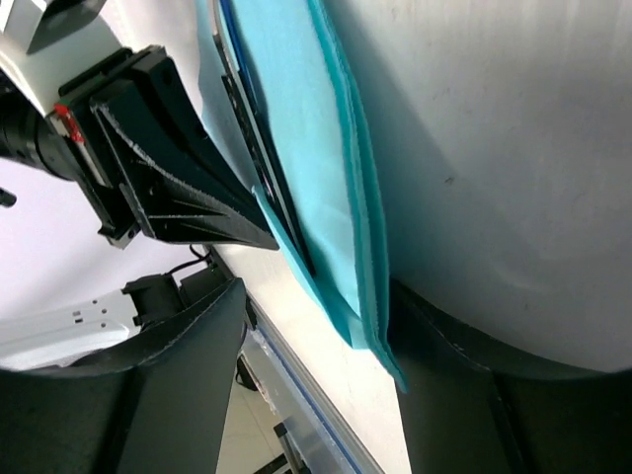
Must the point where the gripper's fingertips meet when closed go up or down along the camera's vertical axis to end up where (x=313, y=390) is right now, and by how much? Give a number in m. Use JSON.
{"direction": "down", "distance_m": 0.136}

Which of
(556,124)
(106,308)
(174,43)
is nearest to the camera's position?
(556,124)

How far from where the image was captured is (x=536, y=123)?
71 mm

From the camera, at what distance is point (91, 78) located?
191mm

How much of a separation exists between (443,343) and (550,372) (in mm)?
25

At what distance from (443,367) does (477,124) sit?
0.172ft

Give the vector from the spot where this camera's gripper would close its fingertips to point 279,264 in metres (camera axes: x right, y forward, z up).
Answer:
(-0.025, 0.147, -0.004)

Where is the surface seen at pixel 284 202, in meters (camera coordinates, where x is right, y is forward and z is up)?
(-0.015, 0.195, 0.017)

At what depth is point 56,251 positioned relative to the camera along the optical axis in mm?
742

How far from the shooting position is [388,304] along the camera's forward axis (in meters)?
0.131

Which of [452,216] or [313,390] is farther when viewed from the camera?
[313,390]

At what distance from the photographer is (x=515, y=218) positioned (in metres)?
0.085

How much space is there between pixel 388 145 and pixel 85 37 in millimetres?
171

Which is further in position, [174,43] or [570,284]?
[174,43]

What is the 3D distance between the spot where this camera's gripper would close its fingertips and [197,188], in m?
0.102

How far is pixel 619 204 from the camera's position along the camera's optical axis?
0.213 ft

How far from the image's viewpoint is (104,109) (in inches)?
7.06

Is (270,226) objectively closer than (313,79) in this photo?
No

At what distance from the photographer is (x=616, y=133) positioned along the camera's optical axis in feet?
0.200

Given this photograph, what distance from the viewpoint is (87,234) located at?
0.762 m

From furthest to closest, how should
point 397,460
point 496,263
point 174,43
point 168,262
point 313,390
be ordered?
point 168,262, point 313,390, point 174,43, point 397,460, point 496,263

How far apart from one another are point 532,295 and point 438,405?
35mm

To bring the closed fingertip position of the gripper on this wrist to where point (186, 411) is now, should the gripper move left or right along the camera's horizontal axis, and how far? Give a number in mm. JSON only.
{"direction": "left", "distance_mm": 26}

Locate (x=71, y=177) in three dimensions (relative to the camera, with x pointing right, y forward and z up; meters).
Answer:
(-0.146, 0.231, 0.035)

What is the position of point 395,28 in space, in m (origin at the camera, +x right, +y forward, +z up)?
(0.020, 0.093, 0.050)

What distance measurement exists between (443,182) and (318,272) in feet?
0.363

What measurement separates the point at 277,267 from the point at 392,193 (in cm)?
19.5
